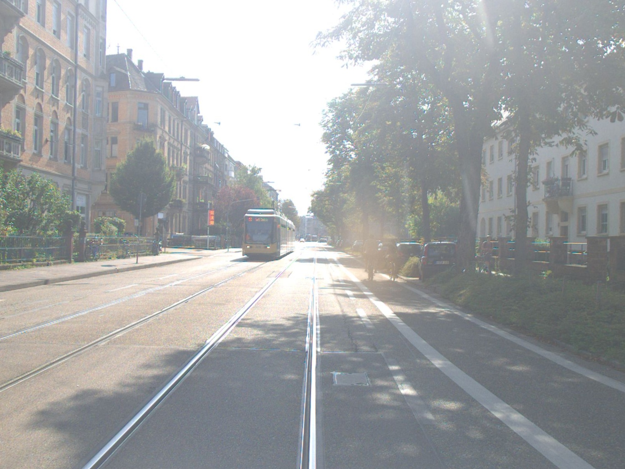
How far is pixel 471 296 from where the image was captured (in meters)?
16.9

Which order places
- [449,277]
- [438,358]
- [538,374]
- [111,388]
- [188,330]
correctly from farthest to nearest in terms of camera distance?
[449,277]
[188,330]
[438,358]
[538,374]
[111,388]

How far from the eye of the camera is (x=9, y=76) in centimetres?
3452

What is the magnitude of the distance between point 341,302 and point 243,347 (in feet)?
23.4

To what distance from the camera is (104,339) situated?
9.82 m

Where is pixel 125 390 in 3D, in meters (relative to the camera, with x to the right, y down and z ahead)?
(-1.85, 1.47, 6.58)

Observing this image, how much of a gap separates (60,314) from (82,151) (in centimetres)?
3787

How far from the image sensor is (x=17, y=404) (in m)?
6.09

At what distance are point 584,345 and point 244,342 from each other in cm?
494

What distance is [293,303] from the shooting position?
636 inches

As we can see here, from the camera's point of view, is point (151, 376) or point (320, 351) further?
point (320, 351)

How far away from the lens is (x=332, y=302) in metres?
16.5

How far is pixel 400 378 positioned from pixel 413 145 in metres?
22.7

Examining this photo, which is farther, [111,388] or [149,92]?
[149,92]

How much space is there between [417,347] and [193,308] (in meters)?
6.02

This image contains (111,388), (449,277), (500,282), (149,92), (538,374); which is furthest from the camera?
(149,92)

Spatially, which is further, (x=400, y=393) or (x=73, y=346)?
(x=73, y=346)

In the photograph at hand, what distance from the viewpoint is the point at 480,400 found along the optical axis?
6.66m

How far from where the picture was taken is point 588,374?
27.0 ft

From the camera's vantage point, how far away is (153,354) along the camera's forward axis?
8.73m

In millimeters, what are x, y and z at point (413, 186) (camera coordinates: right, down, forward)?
(5076, -2286, 34029)

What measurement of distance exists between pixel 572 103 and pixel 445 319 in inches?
393

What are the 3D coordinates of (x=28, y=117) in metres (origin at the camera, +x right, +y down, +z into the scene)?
(-16.75, -6.61, 39.11)
